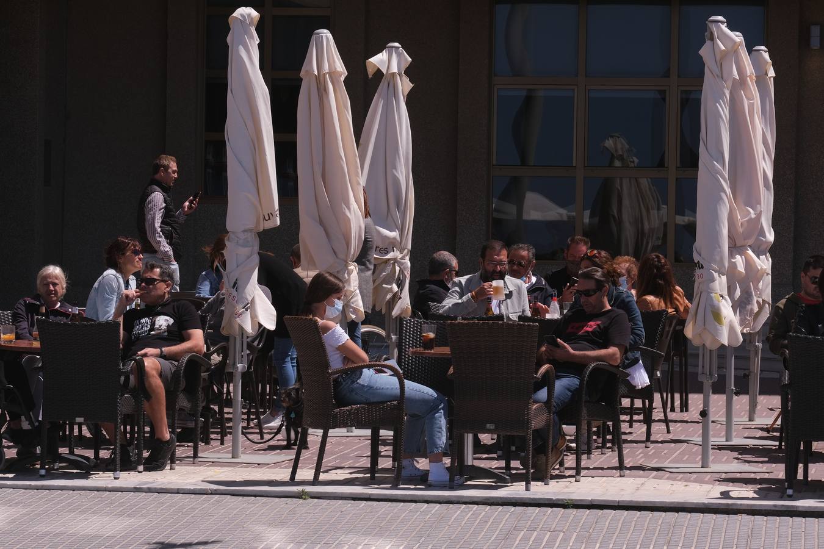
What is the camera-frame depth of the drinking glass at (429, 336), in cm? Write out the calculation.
Edge pixels: (429, 323), (427, 350)
Real span parallel to the image plane ≈ 16.0 cm
Span in pixels = √((429 − 427)² + (350 − 323)²) = 27 px
Focal length ≈ 2560 px
Distance = focal length × real span ÷ span in pixels = 2560 × 16.0 ÷ 27 = 1517.0 cm
